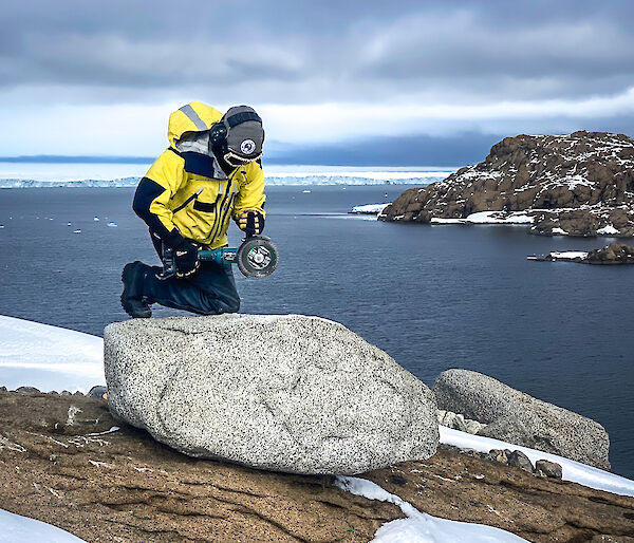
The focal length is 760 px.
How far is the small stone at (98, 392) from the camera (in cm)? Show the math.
Edges: (87, 393), (107, 393)
Real size: about 27.9 cm
Apparent size = 107 - 87 = 20 px
Depth = focal length * real size / apparent size = 760 * 27.9 / 20 = 1060.2 cm
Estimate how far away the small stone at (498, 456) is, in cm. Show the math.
Edges: (486, 455), (508, 460)
Real size: about 27.2 cm
Apparent size = sqrt((508 - 486)^2 + (460 - 455)^2) = 23 px
Depth = focal length * real size / apparent size = 760 * 27.2 / 23 = 898.8 cm
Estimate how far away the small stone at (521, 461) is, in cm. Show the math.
Edges: (508, 458), (534, 468)
Real size: about 34.1 cm
Apparent size = sqrt((534 - 508)^2 + (468 - 458)^2) = 28 px
Depth = focal length * real size / apparent size = 760 * 34.1 / 28 = 925.6 cm
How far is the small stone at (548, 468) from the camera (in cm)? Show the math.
Edges: (535, 464), (562, 473)
Real size: about 35.1 cm
Apparent size = sqrt((562 - 535)^2 + (473 - 464)^2) = 28 px
Depth = focal length * real size / apparent size = 760 * 35.1 / 28 = 952.7 cm
